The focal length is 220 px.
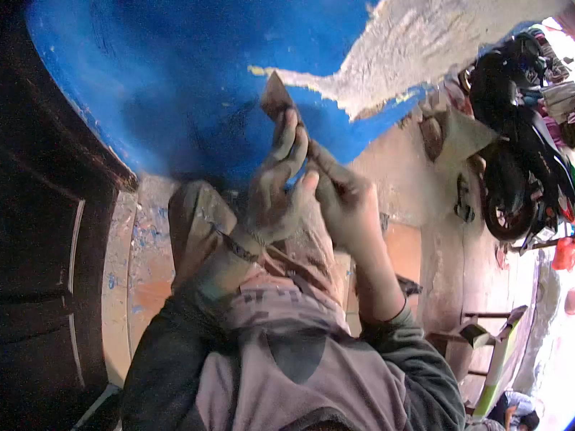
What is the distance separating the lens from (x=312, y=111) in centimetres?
29.9

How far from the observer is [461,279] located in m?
1.03

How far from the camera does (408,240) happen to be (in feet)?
2.97

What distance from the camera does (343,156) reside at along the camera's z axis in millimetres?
421

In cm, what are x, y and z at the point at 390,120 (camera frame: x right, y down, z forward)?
(15.3, -14.3, 28.4)

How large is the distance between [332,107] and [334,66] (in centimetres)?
7.7

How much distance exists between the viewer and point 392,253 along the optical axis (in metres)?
0.88

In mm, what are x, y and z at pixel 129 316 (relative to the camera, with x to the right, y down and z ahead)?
(-542, 343, 552)

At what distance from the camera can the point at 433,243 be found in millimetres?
966

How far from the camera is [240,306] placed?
13.56 inches

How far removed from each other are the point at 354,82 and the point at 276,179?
6.16 inches

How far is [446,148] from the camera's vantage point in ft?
3.28

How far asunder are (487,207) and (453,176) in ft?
1.66

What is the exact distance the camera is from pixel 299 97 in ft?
0.89

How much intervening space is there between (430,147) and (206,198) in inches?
43.41

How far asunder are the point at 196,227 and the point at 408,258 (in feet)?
2.89

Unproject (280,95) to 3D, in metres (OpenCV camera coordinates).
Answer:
(-0.011, -0.147, 0.244)
